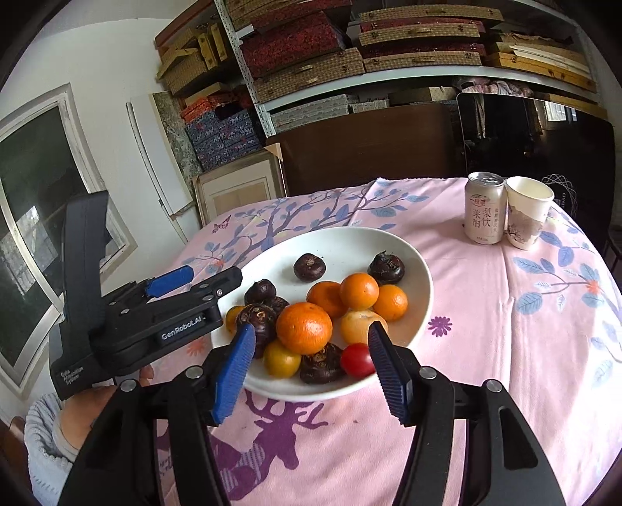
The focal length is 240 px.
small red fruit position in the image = (356, 360)
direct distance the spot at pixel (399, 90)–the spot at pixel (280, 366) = 1.315 metres
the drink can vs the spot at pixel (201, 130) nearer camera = the drink can
